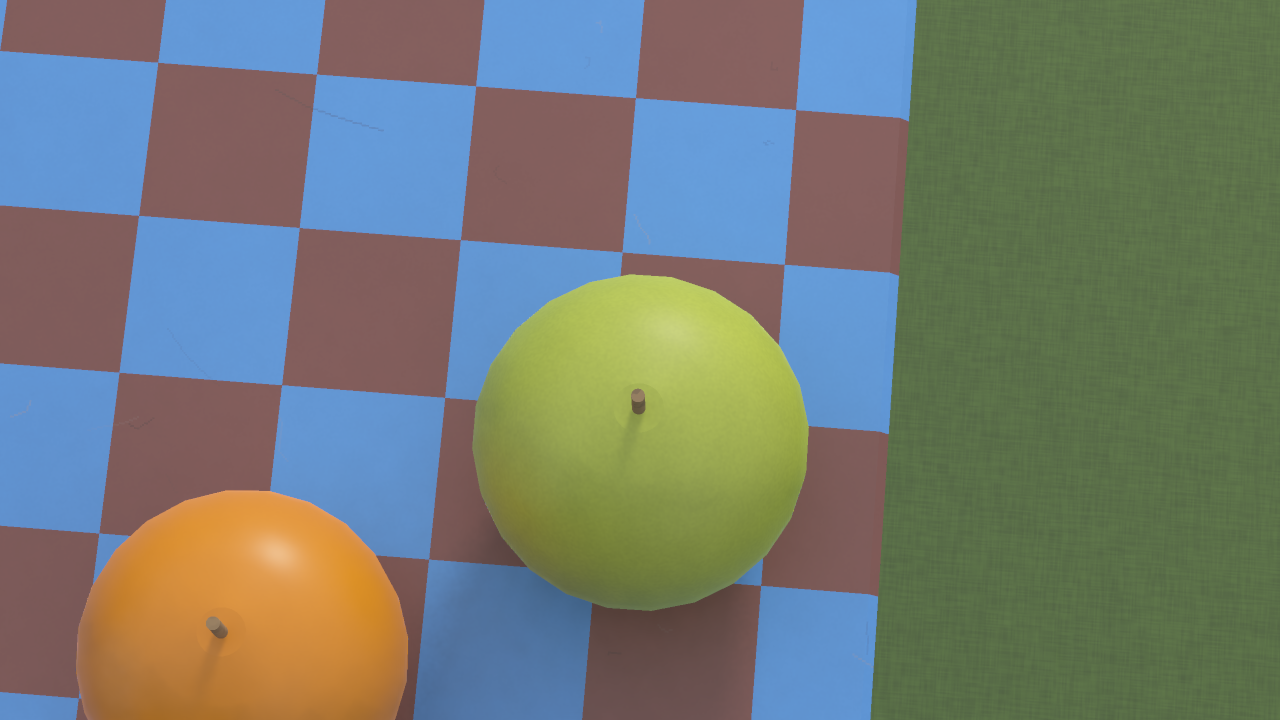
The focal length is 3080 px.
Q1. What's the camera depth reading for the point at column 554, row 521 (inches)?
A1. around 22.4 in

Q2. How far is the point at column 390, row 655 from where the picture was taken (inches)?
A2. around 22.5 in

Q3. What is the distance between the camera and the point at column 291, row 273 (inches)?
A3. around 24.9 in

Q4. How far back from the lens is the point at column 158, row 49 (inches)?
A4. around 25.3 in

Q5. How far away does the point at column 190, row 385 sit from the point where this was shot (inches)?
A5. around 24.7 in

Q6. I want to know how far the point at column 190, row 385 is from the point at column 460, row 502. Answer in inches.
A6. around 2.4 in

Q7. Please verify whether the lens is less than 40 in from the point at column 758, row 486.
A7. yes

